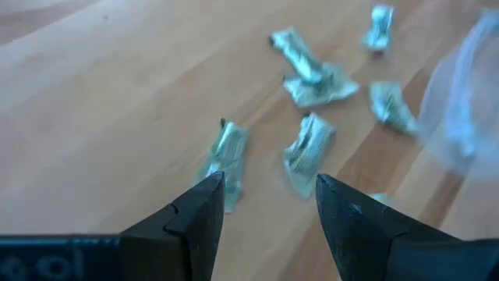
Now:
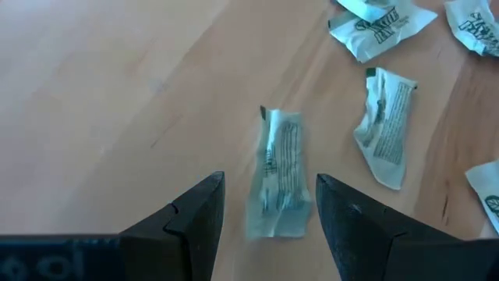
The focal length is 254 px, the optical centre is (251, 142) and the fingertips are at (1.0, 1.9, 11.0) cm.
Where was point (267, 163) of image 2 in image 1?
[215, 155]
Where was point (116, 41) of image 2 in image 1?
[134, 57]
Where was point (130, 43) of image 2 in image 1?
[143, 60]
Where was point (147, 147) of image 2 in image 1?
[132, 135]
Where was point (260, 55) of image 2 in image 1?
[231, 86]
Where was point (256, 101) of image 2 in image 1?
[220, 114]
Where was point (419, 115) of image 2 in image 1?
[334, 151]
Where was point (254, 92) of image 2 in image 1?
[220, 108]
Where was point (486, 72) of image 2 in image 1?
[389, 134]
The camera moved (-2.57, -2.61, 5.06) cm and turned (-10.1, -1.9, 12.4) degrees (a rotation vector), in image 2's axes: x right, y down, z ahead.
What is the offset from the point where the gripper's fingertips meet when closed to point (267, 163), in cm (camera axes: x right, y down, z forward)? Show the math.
Match in image 1: (215, 155)
Lens distortion: small
With the camera's turn undone = (215, 155) rotated by (10.1, 1.9, -12.4) degrees = (222, 117)
Parallax in y = 117 - 163 = -46 px
Pixels from centre = 117 - 142 = -25 px
Depth = (focal length × move down - pixels from centre × move ahead) / parallax = (254 × (-2.61) - (-25) × 5.06) / (-46) = (-662.94 - (-126.5)) / (-46) = -536.44 / (-46) = 11.7 cm
Right of the camera = (x - centre x) × depth / focal length = (267 - 251) × 11.7 / 254 = 0.7 cm
Down from the camera = (y - centre y) × depth / focal length = (163 - 142) × 11.7 / 254 = 1.0 cm
Offset = (right, down, depth) - fingertips = (0.7, 1.0, 11.7) - (1.0, 1.9, 11.0) = (-0.3, -0.9, 0.7) cm
Would the fingertips close on that exact spot? maybe
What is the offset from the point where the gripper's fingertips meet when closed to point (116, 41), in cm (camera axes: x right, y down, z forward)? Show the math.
Match in image 1: (134, 57)
Lens distortion: small
With the camera's turn undone = (134, 57) rotated by (10.1, 1.9, -12.4) degrees = (115, 35)
Parallax in y = 35 - 41 = -6 px, too small to triangulate
Depth ≈ 12.3 cm
Right of the camera = (x - centre x) × depth / focal length = (116 - 251) × 12.3 / 254 = -6.5 cm
Down from the camera = (y - centre y) × depth / focal length = (41 - 142) × 12.3 / 254 = -4.9 cm
Offset = (right, down, depth) - fingertips = (-6.5, -4.9, 12.3) - (1.0, 1.9, 11.0) = (-7.5, -6.8, 1.3) cm
Would the fingertips close on that exact spot? no
